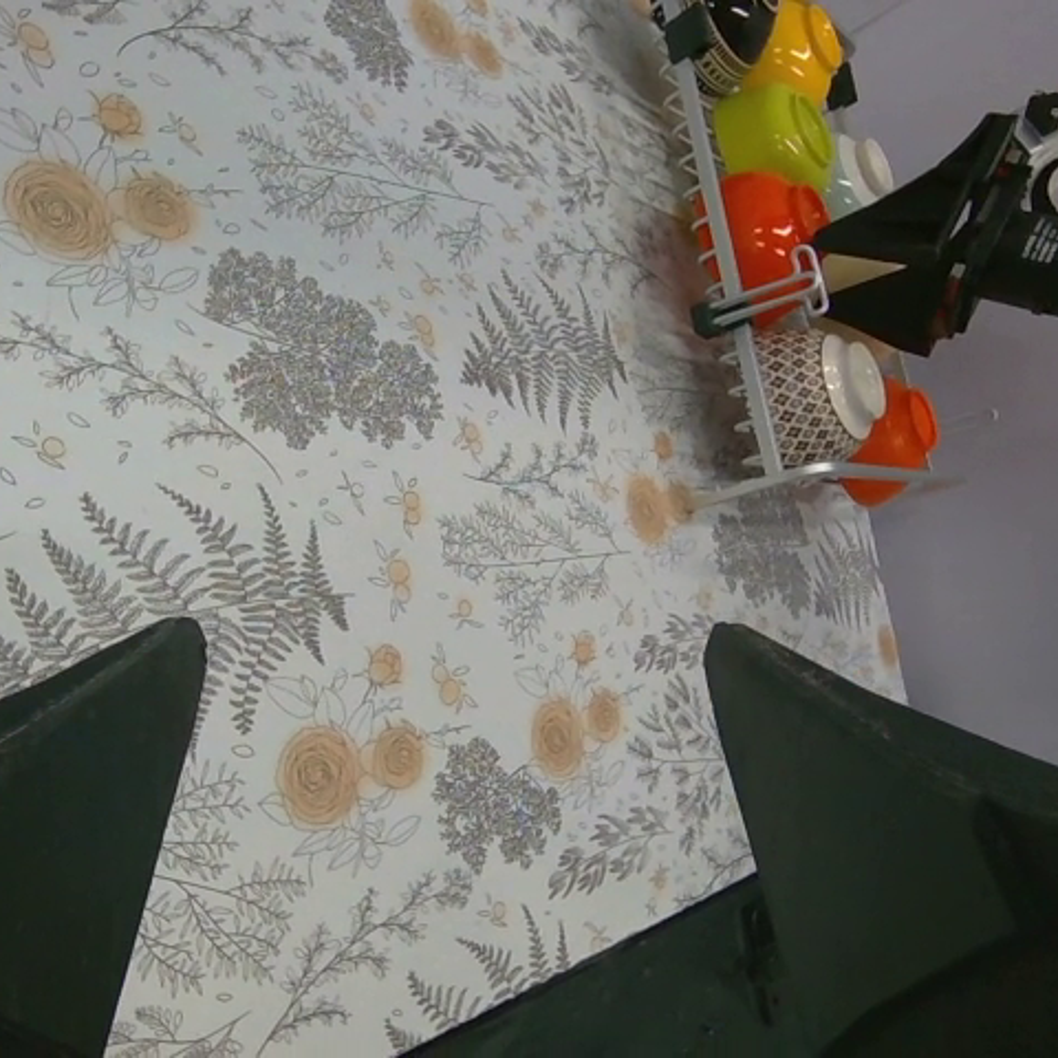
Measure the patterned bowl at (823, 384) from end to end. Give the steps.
Physical size: about 8.4 cm
Edge pixels: (815, 331), (834, 460)
Size in pixels = sqrt((834 - 815)^2 + (460 - 331)^2) = 130 px
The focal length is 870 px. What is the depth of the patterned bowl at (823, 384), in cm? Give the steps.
Distance = focal length * physical size / size in pixels = 870 * 8.4 / 130 = 56.2 cm
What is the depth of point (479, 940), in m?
0.383
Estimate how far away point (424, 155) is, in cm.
47.1
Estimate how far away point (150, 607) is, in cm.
31.2
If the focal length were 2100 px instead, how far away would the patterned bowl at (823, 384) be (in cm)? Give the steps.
Distance = focal length * physical size / size in pixels = 2100 * 8.4 / 130 = 135.7 cm
